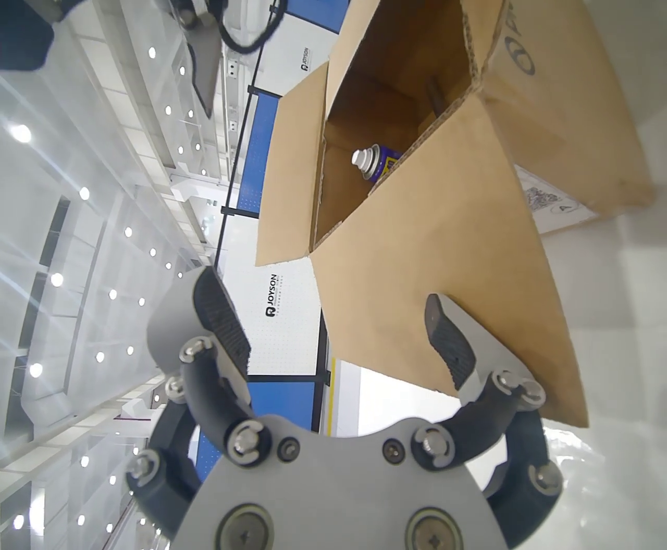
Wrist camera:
Tell me which of the point at (460,107) and the point at (263,277) is more distant from the lens. Return JSON.
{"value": "point at (263,277)"}
Does the box near (547,94) lie beyond 6 inches of the camera? Return JSON.
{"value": false}
Range to the point at (503,77), in inches? Return JSON.
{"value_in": 3.3}
The box near (547,94) is how far from the point at (263,277), in inches? Return JSON.
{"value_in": 95.8}
What depth would a depth sensor at the camera report for the point at (282,319), in inches? Return JSON.
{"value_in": 93.9}
Pick the nearer of the point at (393,398) and the point at (266,341). Return JSON.
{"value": "point at (393,398)"}
For this image, determine the depth of the point at (440,188). Measure in inches. Return JSON.
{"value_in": 4.8}
